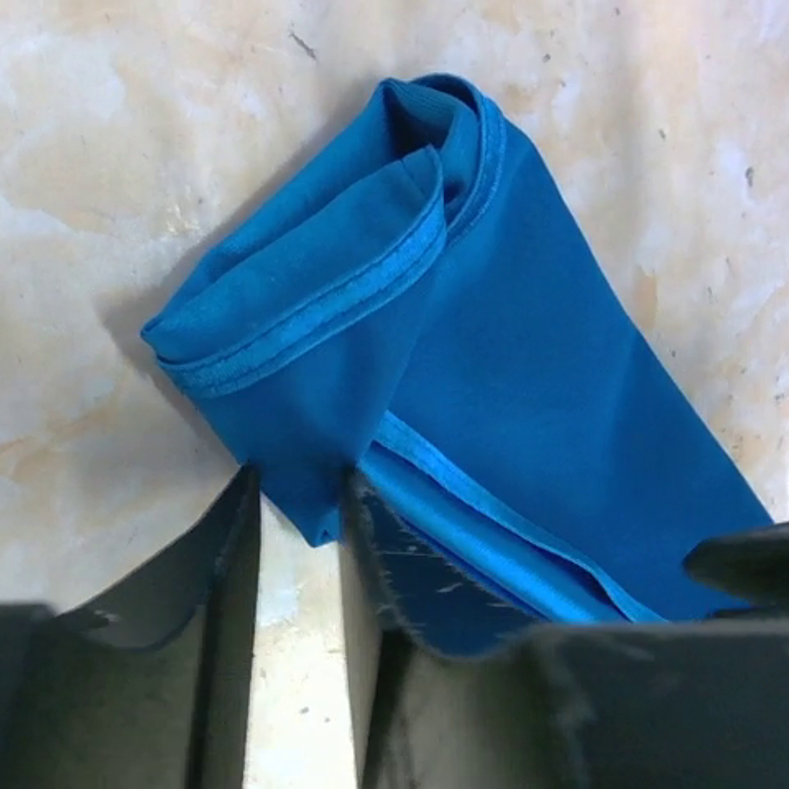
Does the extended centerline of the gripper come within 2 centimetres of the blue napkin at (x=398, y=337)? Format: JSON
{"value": false}
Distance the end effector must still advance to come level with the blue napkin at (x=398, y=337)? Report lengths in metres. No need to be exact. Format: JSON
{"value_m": 0.02}
